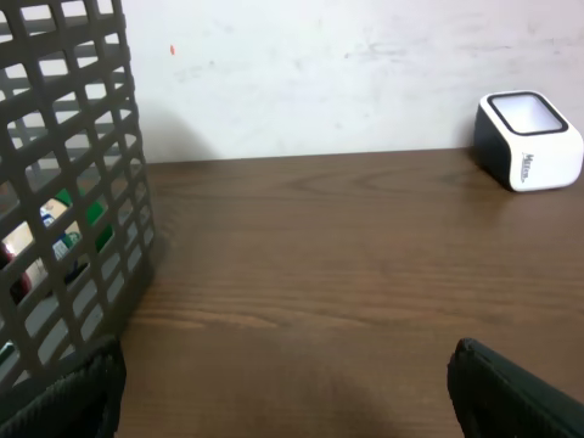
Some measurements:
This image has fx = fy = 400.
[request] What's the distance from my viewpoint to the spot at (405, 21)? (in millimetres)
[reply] 512 millimetres
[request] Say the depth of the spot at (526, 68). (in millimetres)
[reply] 537 millimetres
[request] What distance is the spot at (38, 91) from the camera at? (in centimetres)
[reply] 19.7 centimetres
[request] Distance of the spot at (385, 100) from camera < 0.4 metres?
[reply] Nope
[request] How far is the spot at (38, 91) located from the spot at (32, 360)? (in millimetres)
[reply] 141 millimetres
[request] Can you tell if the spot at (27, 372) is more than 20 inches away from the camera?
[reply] Nope
